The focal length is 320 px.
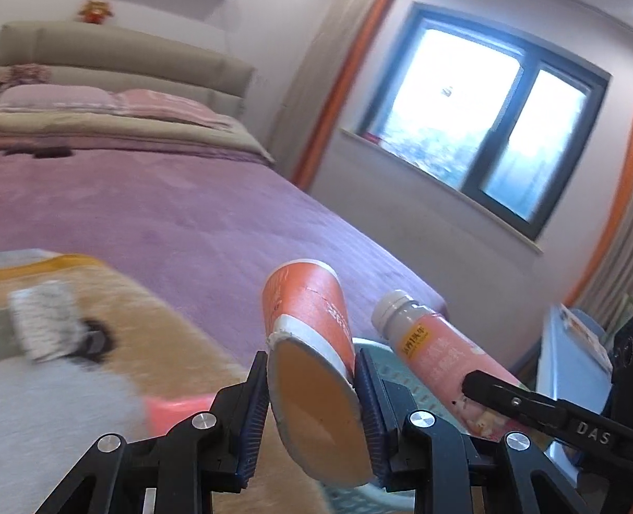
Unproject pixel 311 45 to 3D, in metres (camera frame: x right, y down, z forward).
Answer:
(-0.039, -1.831, 2.329)

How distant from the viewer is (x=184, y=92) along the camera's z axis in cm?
185.1

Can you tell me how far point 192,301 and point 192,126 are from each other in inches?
51.06

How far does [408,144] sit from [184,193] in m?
1.633

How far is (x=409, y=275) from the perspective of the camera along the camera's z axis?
52.12 inches

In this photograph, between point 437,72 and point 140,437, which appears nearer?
point 140,437

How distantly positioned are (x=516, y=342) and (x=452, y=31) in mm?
2170

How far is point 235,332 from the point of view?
610 mm

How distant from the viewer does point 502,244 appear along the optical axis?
1.636 metres

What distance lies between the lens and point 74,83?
4.047ft

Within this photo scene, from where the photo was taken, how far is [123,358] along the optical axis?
0.236 m

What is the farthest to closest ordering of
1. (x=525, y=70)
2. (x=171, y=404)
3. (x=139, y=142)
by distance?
(x=525, y=70) > (x=139, y=142) > (x=171, y=404)

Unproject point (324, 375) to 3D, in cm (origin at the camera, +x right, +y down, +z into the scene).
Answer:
(0.2, 3.7, 9.6)

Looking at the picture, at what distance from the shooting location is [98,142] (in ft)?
3.747

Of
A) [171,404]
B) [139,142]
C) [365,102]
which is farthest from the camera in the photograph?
[365,102]

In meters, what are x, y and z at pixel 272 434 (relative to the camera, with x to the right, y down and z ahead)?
(-0.038, 0.150, 0.241)

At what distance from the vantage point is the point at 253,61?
2.210 m

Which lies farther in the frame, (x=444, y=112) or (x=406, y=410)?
(x=444, y=112)

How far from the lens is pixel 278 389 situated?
0.097 meters

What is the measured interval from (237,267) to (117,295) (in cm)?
53.4

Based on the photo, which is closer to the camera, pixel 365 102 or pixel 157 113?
pixel 157 113

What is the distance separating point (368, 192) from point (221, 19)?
173.8 centimetres

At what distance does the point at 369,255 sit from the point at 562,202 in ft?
3.911
